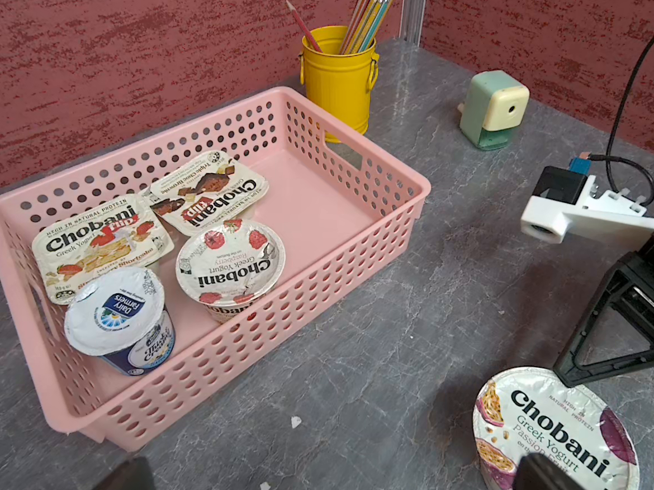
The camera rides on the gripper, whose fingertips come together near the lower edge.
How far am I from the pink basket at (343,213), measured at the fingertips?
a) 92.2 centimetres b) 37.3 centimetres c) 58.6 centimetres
b
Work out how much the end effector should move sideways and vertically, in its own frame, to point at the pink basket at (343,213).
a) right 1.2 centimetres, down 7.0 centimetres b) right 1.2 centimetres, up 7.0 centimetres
a
